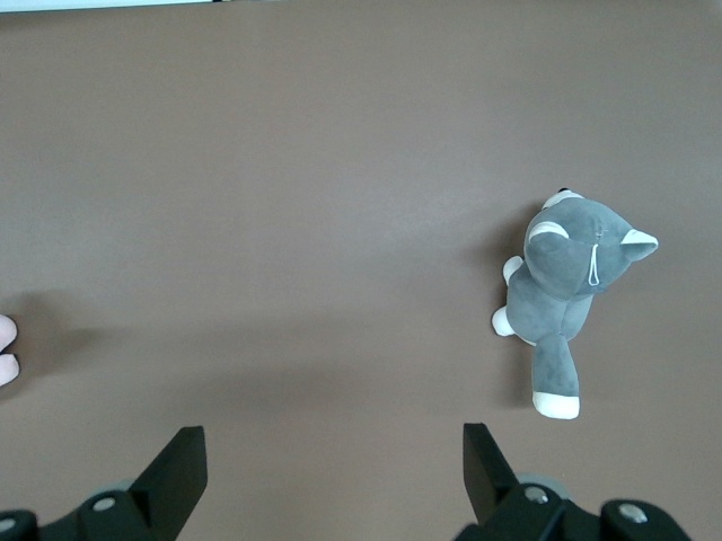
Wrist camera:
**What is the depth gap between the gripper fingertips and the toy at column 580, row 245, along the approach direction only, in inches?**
12.1in

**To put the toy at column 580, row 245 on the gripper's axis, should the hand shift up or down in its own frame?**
up

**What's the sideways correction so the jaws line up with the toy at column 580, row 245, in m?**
right by 0.245m

